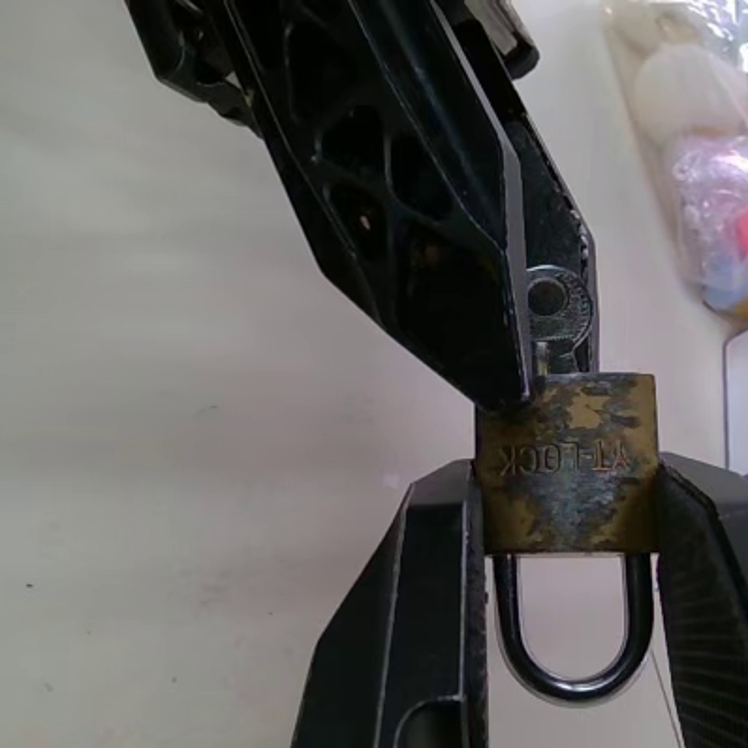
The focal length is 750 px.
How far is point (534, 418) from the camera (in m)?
0.10
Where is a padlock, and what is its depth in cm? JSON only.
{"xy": [566, 465], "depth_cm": 9.5}
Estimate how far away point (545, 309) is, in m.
0.11
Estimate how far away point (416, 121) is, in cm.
8.2
